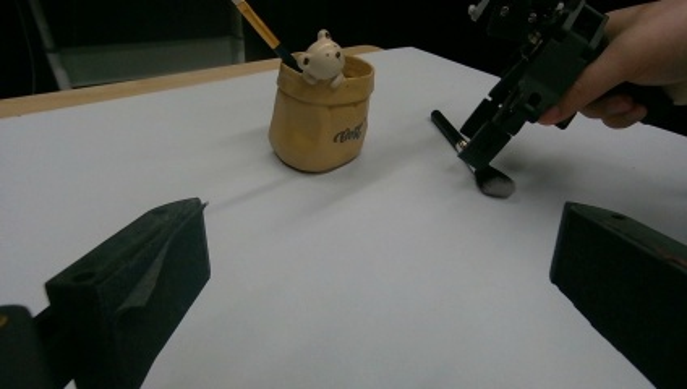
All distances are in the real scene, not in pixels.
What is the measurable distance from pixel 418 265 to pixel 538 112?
139 millimetres

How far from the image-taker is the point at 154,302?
2.56 inches

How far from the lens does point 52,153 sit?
0.27 m

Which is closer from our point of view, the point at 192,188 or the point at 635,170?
the point at 192,188

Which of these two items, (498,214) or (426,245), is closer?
(426,245)

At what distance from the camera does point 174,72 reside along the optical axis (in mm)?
1586

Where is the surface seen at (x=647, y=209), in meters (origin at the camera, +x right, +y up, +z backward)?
(0.267, -0.013, -0.307)

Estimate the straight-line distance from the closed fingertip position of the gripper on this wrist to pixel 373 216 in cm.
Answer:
14.2

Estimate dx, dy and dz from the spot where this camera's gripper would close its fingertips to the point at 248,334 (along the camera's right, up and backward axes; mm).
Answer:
(-56, -61, -58)

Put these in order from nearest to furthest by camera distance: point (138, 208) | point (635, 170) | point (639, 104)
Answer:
point (138, 208) < point (639, 104) < point (635, 170)

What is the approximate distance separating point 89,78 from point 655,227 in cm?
176.3

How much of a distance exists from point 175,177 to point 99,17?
1.51 metres

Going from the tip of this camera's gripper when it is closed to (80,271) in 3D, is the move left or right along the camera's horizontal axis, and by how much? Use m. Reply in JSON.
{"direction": "left", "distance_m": 0.051}

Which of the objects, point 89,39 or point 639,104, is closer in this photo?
point 639,104

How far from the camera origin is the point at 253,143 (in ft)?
1.05

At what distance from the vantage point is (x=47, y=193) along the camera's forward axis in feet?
0.77

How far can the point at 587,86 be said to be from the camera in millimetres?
240

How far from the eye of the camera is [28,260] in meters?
0.19

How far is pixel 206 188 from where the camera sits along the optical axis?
0.26m

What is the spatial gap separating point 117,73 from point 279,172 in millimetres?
1549

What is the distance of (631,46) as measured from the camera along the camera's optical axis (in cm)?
22.3

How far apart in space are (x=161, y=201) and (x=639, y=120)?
13.87 inches

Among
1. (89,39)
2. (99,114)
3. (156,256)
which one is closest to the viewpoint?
(156,256)

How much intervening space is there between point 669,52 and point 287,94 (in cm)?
24.9

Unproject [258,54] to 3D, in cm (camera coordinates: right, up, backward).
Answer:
(-43.0, 70.8, -176.1)

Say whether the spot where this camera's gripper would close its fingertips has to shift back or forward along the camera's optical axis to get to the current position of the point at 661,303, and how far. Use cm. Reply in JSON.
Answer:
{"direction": "back", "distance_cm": 4.7}

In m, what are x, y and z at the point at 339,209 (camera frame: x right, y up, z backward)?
(-0.003, -0.011, -0.257)
